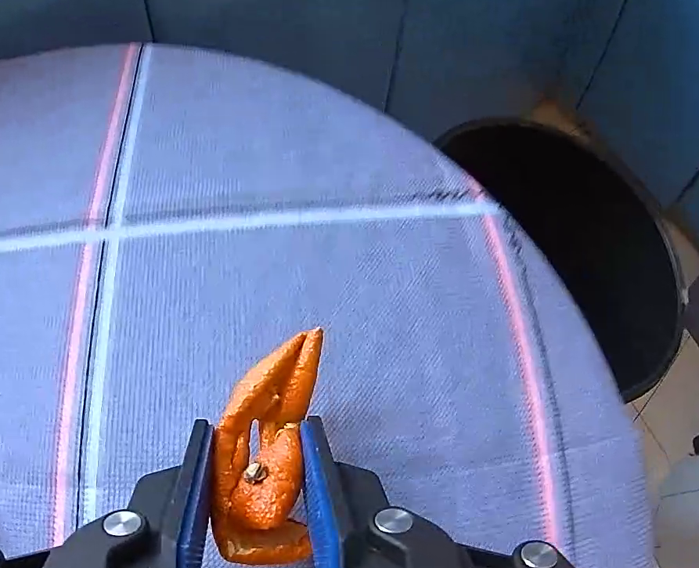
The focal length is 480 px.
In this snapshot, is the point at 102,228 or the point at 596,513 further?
the point at 102,228

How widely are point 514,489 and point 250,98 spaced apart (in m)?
0.20

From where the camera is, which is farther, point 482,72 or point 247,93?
point 482,72

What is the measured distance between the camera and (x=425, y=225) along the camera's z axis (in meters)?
0.19

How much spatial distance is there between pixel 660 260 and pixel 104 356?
371mm

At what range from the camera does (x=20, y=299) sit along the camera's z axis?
0.505ft

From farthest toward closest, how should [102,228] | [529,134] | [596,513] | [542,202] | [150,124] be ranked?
[542,202] → [529,134] → [150,124] → [102,228] → [596,513]

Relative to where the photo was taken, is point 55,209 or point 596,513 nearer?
point 596,513

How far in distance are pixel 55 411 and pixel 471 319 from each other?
0.492ft

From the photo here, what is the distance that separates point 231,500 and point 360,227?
117 millimetres

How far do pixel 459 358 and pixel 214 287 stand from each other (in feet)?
0.29

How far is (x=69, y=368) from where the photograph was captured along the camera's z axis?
144 mm

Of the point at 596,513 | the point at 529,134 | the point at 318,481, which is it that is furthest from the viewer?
the point at 529,134

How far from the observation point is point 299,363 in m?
0.12

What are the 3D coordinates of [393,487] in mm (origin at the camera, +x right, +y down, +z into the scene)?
(15, 62, 140)

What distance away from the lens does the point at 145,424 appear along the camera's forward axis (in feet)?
0.46

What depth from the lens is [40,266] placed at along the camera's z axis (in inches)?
6.37

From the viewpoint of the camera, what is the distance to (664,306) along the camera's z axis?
0.30 m

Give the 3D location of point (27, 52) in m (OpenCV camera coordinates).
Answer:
(-0.278, -0.219, 0.327)

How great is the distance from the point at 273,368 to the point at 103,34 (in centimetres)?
42.0

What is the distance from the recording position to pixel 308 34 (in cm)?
55.6

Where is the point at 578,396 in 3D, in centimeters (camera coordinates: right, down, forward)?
(8.7, 4.0, 16.2)

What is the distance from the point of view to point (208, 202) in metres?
0.18
